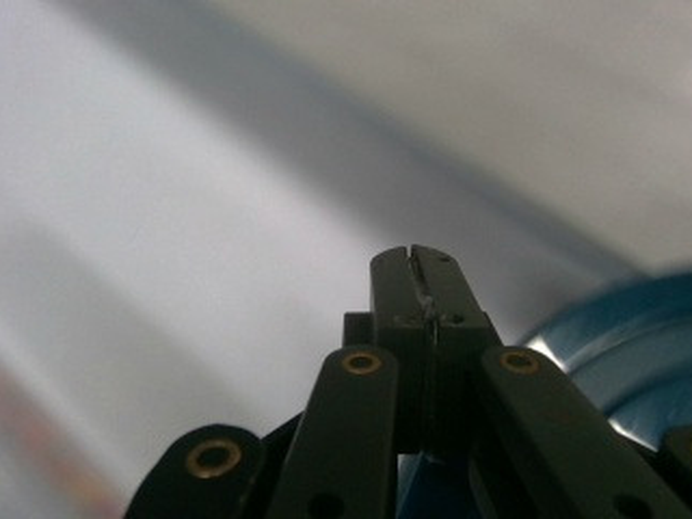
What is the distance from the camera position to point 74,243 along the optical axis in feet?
0.668

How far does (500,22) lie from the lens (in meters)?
0.198

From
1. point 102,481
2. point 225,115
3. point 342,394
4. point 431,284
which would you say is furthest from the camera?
point 225,115

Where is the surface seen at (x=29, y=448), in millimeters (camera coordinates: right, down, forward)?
(-114, 69, 175)

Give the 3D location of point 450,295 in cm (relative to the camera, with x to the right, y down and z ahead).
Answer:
(2.0, 0.7, 8.9)

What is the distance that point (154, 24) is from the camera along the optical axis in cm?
24.4

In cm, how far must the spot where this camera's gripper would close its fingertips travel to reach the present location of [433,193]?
8.5

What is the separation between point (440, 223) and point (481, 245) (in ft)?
0.059

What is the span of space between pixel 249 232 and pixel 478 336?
0.133 metres

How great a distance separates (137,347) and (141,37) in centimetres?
15.9

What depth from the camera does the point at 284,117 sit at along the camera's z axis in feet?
0.694

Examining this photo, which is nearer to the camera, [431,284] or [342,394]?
[342,394]

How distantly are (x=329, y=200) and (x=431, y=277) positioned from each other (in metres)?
0.105

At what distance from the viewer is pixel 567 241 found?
0.564ft

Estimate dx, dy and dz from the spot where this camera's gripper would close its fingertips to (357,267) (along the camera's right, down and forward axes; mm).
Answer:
(-10, -4, 70)

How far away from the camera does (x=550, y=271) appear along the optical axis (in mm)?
170

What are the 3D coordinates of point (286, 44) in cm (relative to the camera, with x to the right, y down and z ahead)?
(-2.6, -9.7, 21.2)

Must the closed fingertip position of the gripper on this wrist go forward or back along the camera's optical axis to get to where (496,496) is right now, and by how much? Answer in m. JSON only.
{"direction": "back", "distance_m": 0.047}

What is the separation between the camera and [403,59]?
19.8cm

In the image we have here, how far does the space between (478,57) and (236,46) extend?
0.116 metres

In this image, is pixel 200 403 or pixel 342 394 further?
pixel 200 403

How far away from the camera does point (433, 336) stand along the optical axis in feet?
0.260

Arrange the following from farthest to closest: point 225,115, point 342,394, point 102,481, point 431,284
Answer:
point 225,115
point 102,481
point 431,284
point 342,394

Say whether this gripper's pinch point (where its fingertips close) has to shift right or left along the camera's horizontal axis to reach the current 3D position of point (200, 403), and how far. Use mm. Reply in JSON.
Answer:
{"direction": "left", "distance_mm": 67}

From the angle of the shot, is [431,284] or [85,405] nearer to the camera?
[431,284]

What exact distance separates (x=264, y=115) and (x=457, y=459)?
0.581 ft

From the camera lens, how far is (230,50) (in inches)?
9.08
